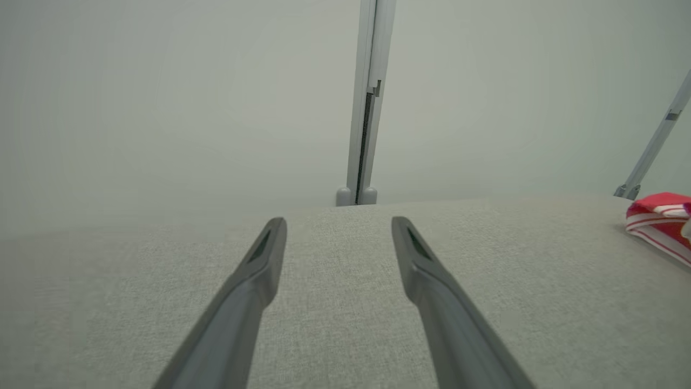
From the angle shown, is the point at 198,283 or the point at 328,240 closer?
the point at 198,283

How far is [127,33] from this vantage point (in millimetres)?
454

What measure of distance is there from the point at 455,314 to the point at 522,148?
870mm

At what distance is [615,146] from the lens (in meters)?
0.83

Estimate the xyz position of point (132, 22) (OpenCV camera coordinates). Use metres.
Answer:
(-0.385, -0.329, 0.448)

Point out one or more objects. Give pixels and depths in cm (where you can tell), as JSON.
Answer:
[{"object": "slanted grey strut", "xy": [653, 146]}, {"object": "garment", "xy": [661, 219]}, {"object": "grey upright post", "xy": [366, 108], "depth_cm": 63.5}]

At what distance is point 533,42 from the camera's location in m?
0.61

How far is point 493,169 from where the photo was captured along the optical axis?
77.5 centimetres

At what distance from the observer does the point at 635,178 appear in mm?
908

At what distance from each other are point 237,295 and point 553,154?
39.44 inches

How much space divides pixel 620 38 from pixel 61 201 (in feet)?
4.72

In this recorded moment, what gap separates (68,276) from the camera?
0.23m

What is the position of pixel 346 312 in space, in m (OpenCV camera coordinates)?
(0.000, 0.084, 0.208)

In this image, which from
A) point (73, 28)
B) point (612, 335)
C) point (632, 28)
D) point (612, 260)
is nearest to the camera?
point (612, 335)

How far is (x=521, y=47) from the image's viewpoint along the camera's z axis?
612 millimetres

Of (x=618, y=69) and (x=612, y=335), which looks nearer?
(x=612, y=335)

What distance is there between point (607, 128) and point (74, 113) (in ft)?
4.55

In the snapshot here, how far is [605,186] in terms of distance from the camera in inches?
35.97
